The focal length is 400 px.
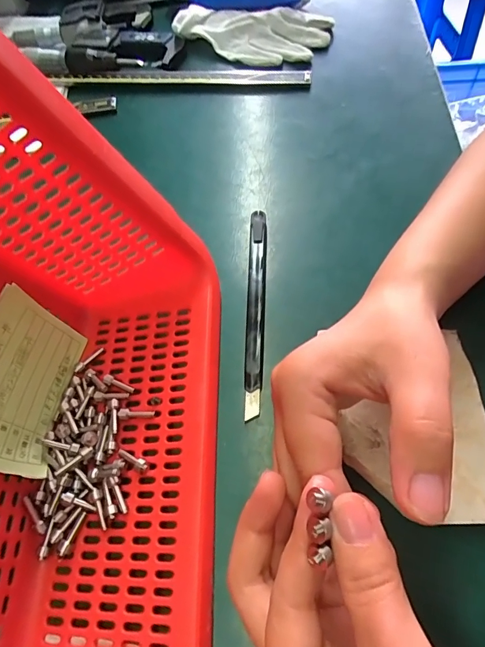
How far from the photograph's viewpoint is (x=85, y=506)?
8.86 inches

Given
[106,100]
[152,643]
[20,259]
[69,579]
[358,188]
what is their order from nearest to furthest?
[152,643] < [69,579] < [20,259] < [358,188] < [106,100]

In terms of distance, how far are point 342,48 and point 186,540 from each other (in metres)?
0.444

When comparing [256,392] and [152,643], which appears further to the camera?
[256,392]

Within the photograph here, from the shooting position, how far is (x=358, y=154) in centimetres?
32.8

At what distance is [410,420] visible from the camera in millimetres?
137

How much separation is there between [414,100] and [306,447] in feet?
1.097

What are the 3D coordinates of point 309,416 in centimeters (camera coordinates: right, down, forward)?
(2.7, 3.7, 16.0)

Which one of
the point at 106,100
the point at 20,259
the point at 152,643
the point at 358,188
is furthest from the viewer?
the point at 106,100

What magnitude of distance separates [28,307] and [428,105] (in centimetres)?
35.4

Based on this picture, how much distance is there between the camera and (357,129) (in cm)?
34.2

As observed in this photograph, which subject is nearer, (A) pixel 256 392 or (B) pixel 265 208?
(A) pixel 256 392

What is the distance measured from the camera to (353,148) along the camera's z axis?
0.329 meters

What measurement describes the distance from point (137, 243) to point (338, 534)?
0.190 meters

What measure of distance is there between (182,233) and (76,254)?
0.065 meters

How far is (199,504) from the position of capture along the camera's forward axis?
0.713 feet

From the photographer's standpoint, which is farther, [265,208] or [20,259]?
[265,208]

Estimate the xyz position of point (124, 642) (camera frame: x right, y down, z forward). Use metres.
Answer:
(-0.058, 0.156, 0.197)

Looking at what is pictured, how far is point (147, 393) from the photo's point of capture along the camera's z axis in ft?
0.826

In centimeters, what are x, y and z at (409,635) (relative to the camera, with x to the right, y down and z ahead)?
(4.9, 9.1, 11.7)

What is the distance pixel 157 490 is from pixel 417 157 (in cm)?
31.1

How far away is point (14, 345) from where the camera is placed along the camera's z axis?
9.09 inches

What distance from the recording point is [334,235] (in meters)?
0.301
